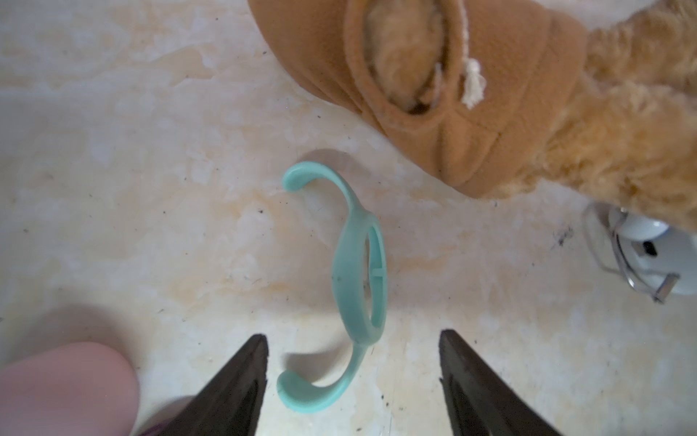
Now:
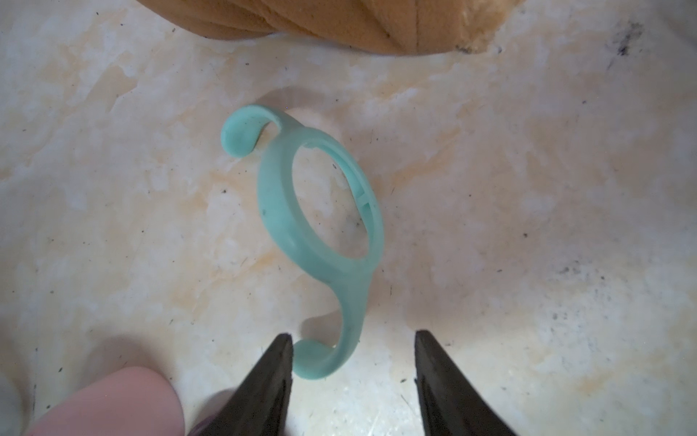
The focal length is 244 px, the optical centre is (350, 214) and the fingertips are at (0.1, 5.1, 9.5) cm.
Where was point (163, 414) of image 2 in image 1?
[119, 403]
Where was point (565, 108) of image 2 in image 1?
[521, 263]
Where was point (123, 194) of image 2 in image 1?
[157, 168]
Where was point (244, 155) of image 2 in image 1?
[291, 190]
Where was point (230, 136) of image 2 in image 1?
[293, 176]
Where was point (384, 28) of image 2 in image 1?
[441, 167]
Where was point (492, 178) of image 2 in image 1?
[466, 292]
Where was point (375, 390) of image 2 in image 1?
[334, 432]
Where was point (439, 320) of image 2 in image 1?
[400, 387]
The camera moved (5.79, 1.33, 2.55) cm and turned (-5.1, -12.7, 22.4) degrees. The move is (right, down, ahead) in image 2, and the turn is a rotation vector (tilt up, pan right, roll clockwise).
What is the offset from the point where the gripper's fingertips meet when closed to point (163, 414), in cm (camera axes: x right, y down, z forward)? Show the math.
Match in image 1: (119, 403)
Lens distortion: small
Corrected for the turn = (119, 403) rotated by (5.1, 12.7, -22.4) degrees = (279, 400)
Parallax in x = 279 - 163 = 116 px
Pixels from centre = 279 - 350 = -71 px
Depth = (focal length * move right - pixels from centre * move ahead) / parallax = (244 * 5.79 - (-71) * 2.55) / 116 = (1412.76 - (-181.05)) / 116 = 1593.81 / 116 = 13.7 cm
Right of the camera: about -10.6 cm
Down from the camera: about 10.5 cm
From the fingertips = (right, down, depth) - fingertips = (-10.6, 10.5, 13.7) - (0.1, 5.1, 9.5) = (-10.7, 5.4, 4.2) cm
Between the fingers? no
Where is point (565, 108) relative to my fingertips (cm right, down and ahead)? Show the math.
Match in image 1: (521, 263)
Lens distortion: small
Corrected for the turn = (521, 263) rotated by (5.1, 12.7, -22.4) degrees = (620, 154)
Parallax in x = 620 - 565 = 55 px
Pixels from centre = 620 - 350 = 270 px
Depth = (focal length * move right - pixels from centre * move ahead) / parallax = (244 * 5.79 - 270 * 2.55) / 55 = (1412.76 - 688.5) / 55 = 724.26 / 55 = 13.2 cm
Right of the camera: about 11.6 cm
Down from the camera: about -5.3 cm
From the fingertips = (right, down, depth) - fingertips = (11.6, -5.3, 13.2) - (0.1, 5.1, 9.5) = (11.5, -10.4, 3.7) cm
Between the fingers? no
